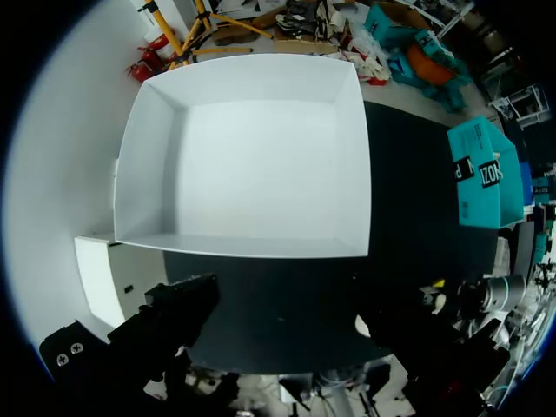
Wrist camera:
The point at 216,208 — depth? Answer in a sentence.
The camera sees the point at 216,208 at a depth of 34.2 cm.

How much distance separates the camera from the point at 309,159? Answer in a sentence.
The point at 309,159 appears at a camera distance of 34.2 cm.

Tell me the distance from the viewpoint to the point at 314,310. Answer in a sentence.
The point at 314,310 sits 34.7 cm from the camera.

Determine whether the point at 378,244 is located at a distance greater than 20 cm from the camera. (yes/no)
Yes

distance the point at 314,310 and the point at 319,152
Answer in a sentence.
Between the point at 314,310 and the point at 319,152, the distance is 32.5 cm.

